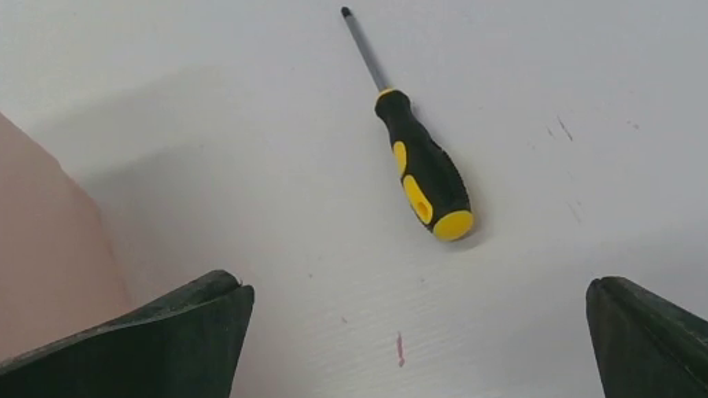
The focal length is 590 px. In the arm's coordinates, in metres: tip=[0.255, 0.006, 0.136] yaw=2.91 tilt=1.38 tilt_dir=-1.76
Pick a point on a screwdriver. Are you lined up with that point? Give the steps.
Screwdriver: pixel (428, 174)
Spot straight below the gripper: (490, 397)
Offset right in the picture ≈ -0.022 m
Offset up in the picture ≈ 0.102 m
Picture right, in the arm's axes = (cos(yaw), sin(yaw)) = (cos(2.91), sin(2.91)) = (-0.973, 0.230)
Picture up, in the arm's axes = (-sin(yaw), cos(yaw)) = (-0.230, -0.973)
Move = offset right · picture right + offset up · picture up = -0.022 · (-0.973, 0.230) + 0.102 · (-0.230, -0.973) = (-0.002, -0.104) m
Target = tip + move = (0.255, 0.006) + (-0.002, -0.104) = (0.253, -0.098) m
Distance to move = √((-0.002)² + (-0.104)²) = 0.104 m
Lined up (within 0.02 m)? 0.104 ≥ 0.02, so no
